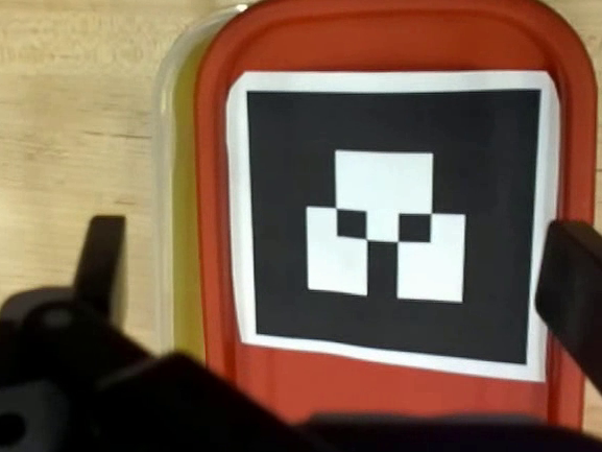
What's the z-distance of pixel [491, 245] from the camera? In metres, please. -> 0.239
The lid at pixel [402, 26] is how far from pixel [198, 86]? In metres, please. -> 0.063
From where this photo was taken, how far away is pixel [470, 184]? In metres, please. -> 0.234
Estimate depth: the lid at pixel [402, 26]. In metres, please. -> 0.222
Is pixel [39, 439] nearer the camera than pixel [203, 277] is? (Y/N) -> Y
Quick one: pixel [198, 86] nearer the lens than pixel [369, 429]? (Y/N) -> N
Tell me the distance from the camera to pixel [342, 153]. In metres, please. -> 0.238
How far are pixel [342, 153] and pixel [39, 439] from each other? In metres, please. -> 0.145
